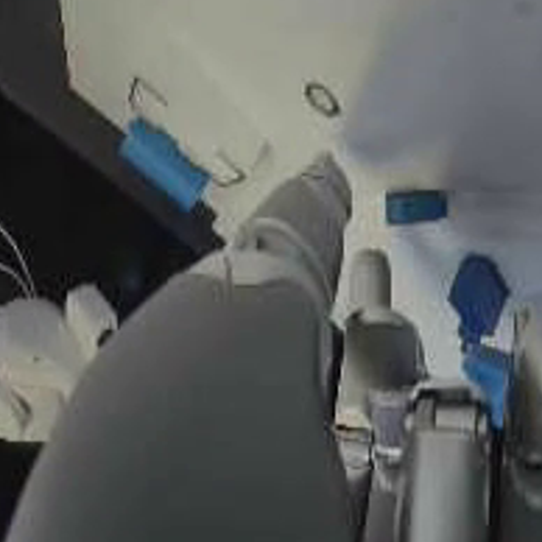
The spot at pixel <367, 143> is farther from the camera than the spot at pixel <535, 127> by 5.1 centimeters.
